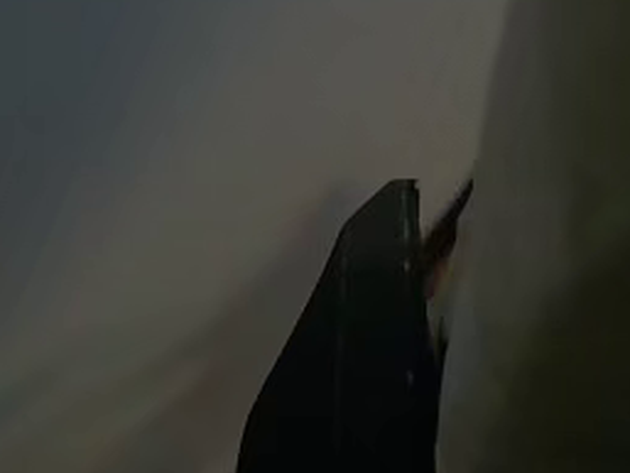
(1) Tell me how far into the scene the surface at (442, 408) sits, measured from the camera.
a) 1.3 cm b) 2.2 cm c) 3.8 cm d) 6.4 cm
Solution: d
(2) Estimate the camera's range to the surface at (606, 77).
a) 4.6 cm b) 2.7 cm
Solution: a
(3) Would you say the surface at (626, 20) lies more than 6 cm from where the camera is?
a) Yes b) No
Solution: b
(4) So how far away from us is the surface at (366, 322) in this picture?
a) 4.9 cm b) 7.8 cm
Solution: b
